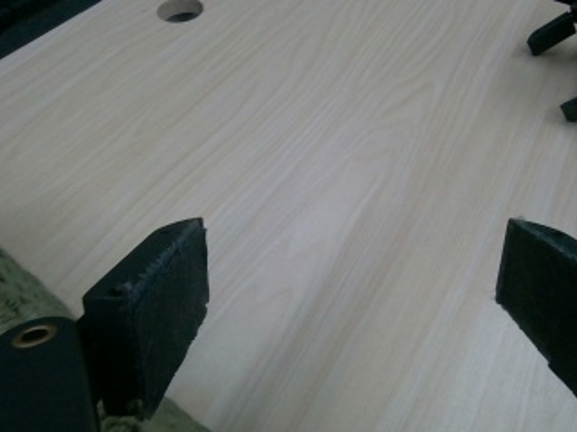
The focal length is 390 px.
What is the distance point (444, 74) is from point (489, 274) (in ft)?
0.680

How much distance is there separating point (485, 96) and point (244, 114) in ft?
0.727

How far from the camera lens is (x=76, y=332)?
0.213 feet

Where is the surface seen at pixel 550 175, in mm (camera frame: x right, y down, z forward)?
(211, -33, 297)

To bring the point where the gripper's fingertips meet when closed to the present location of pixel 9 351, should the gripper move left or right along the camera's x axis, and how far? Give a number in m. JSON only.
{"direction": "left", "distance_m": 0.060}

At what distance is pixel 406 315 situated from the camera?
244mm

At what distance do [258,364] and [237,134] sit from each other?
187 millimetres

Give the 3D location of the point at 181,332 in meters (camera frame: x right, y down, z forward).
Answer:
(-0.022, 0.024, 0.082)

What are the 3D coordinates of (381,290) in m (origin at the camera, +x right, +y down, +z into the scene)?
(0.061, 0.049, 0.254)

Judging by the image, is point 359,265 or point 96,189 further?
point 96,189

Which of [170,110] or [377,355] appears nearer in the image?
[377,355]

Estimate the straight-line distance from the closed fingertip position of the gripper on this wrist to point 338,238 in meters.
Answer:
0.164

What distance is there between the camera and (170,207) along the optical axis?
295 millimetres

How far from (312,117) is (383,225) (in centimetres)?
11.9

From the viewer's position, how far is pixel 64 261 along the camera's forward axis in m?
0.276

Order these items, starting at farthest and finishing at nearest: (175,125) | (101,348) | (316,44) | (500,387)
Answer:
(316,44) > (175,125) > (500,387) > (101,348)

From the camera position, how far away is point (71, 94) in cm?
36.6

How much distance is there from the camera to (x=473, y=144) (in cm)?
31.7

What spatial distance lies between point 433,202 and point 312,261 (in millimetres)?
104

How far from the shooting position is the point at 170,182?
1.008 feet

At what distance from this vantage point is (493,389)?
0.219 m

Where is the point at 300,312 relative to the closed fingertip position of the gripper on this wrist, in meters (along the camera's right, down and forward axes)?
(-0.011, 0.054, 0.136)

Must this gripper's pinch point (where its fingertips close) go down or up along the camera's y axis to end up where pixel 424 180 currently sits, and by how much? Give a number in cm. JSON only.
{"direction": "up", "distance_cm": 3.5}

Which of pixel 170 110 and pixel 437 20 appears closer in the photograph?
pixel 170 110

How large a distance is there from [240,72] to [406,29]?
7.17 inches

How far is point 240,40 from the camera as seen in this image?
1.315 ft

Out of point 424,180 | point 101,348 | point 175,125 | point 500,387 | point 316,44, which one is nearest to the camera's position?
point 101,348
